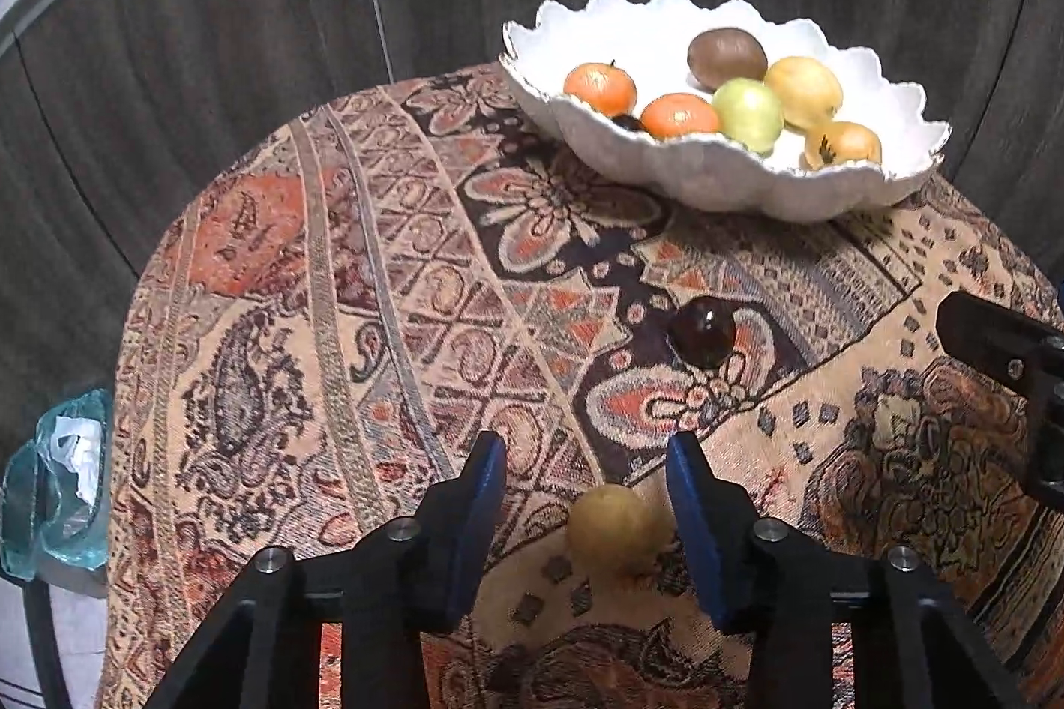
If each object's y is its pixel distance from the top edge of the image, which is nearer zero, the dark plum at pixel (702, 330) or the small yellow-brown fruit at pixel (618, 528)?
Answer:
the dark plum
Starting from the middle of the photo, should the arm slide left or right to touch the dark plum at pixel (702, 330)?
Answer:
right
